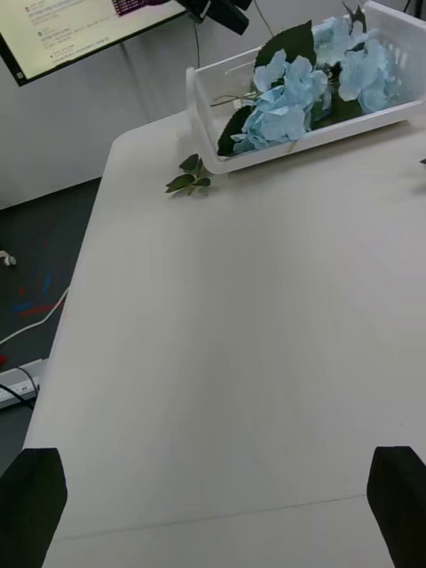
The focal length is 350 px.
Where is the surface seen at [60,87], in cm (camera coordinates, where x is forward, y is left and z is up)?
(211.6, 90.5, 121.3)

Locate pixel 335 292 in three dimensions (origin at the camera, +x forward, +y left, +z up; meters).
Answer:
(0.383, -0.140, -0.008)

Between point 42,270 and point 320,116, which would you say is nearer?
point 320,116

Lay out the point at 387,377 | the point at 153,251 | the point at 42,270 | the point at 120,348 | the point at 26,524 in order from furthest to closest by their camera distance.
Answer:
the point at 42,270, the point at 153,251, the point at 120,348, the point at 387,377, the point at 26,524

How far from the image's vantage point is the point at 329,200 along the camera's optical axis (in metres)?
0.488

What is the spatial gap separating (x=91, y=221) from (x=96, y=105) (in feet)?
6.325

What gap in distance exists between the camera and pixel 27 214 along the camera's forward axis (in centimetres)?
256.6

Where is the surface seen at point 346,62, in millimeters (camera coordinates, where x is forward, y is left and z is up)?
(522, -209, 337)

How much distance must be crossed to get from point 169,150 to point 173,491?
2.176 feet

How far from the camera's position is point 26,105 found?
2176mm

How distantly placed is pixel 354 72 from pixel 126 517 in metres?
0.639

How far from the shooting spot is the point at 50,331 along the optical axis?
5.384 feet

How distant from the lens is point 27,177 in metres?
2.519

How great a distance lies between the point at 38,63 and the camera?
1558mm

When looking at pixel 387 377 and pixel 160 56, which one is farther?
pixel 160 56

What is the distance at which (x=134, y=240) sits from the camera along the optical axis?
0.565m

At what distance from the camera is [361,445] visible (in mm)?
277

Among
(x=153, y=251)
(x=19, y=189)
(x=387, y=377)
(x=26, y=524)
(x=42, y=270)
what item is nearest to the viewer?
(x=26, y=524)

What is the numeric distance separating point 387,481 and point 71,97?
2.569 meters

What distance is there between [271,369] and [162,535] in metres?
0.167

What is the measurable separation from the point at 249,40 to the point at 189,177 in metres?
1.897

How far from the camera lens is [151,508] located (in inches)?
11.45

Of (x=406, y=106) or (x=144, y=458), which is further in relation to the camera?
(x=406, y=106)
